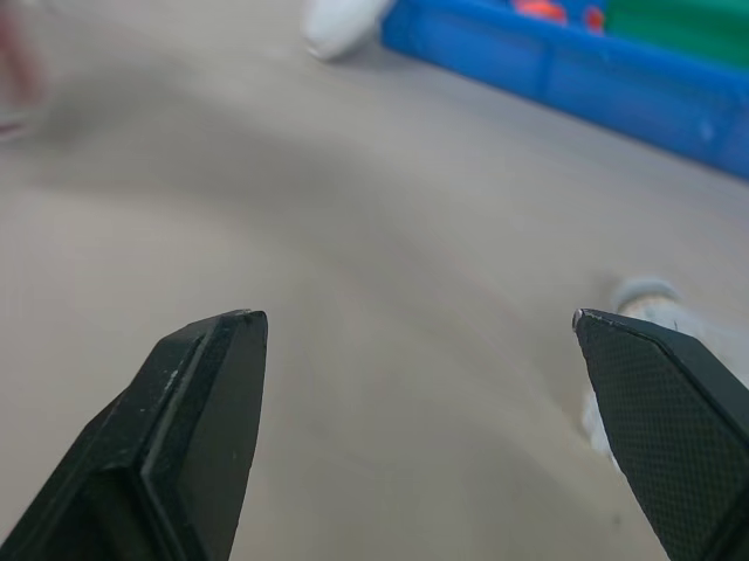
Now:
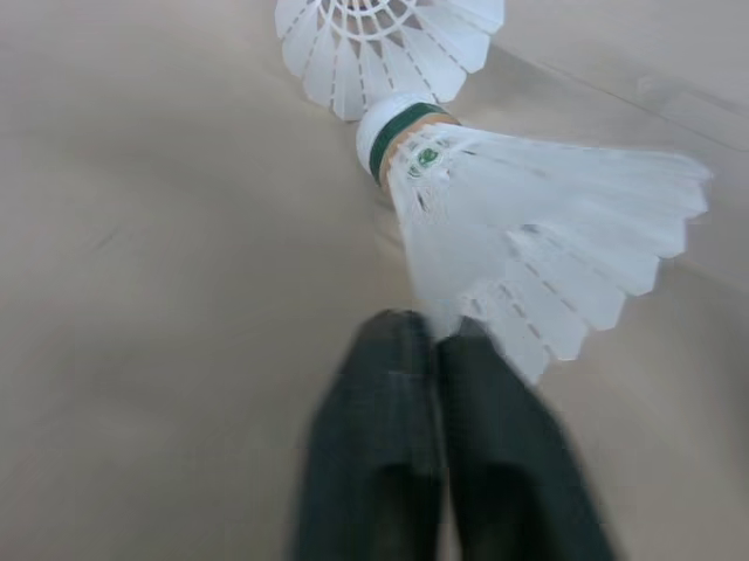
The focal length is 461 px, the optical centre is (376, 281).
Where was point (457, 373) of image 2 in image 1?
on the gripper
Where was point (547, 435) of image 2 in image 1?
on the gripper
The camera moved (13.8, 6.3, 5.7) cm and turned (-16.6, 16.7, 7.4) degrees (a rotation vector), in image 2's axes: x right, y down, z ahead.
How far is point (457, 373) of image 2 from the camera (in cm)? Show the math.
In image 1: it moves with the camera, so can't triangulate
Estimated depth ≈ 7.3 cm
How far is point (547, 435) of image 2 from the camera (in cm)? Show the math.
In image 1: it moves with the camera, so can't triangulate
Estimated depth ≈ 6.4 cm
